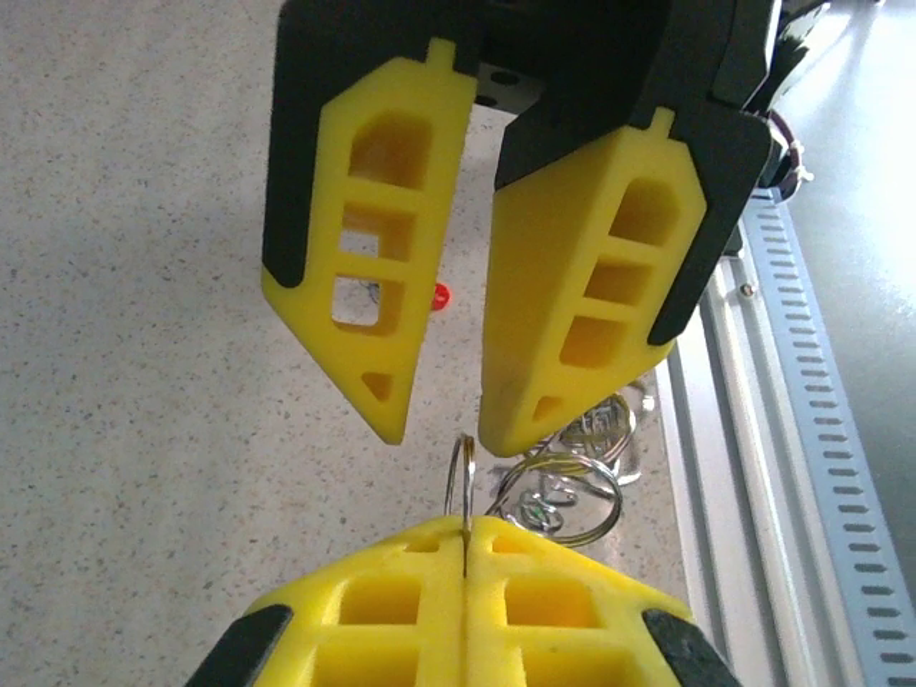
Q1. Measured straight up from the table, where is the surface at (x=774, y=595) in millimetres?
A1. It's 0 mm up.

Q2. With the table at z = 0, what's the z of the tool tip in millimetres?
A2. The tips are 224 mm up.

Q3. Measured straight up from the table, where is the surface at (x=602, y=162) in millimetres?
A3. It's 260 mm up.

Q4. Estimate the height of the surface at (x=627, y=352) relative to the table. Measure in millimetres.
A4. Its height is 236 mm.

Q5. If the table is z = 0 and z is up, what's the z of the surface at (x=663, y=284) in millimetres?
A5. Its height is 245 mm.

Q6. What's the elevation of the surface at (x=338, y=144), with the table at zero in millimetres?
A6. Its height is 266 mm.

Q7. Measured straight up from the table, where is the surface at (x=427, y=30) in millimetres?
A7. It's 276 mm up.

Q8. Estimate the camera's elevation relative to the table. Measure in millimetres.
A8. The camera is at 322 mm.

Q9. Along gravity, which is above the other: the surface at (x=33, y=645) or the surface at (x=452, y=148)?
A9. The surface at (x=452, y=148) is higher.

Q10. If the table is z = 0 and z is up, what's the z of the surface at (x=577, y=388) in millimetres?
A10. It's 230 mm up.

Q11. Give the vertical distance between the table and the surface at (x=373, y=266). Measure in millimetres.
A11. It's 251 mm up.

